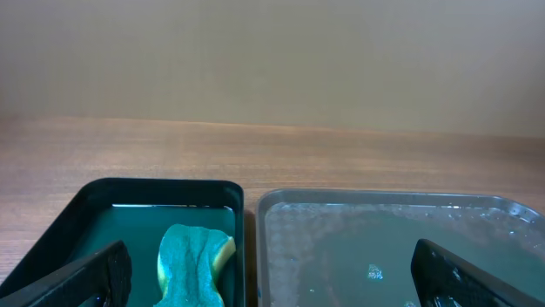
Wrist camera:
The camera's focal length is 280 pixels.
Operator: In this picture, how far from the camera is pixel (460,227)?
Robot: 37.8 centimetres
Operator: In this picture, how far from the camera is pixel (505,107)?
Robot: 66.4 centimetres
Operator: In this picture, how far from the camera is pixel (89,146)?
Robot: 47.3 centimetres
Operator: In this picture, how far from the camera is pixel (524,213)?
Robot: 40.8 centimetres
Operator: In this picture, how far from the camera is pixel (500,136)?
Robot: 69.8 centimetres
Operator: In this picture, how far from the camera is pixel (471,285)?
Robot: 6.6 centimetres
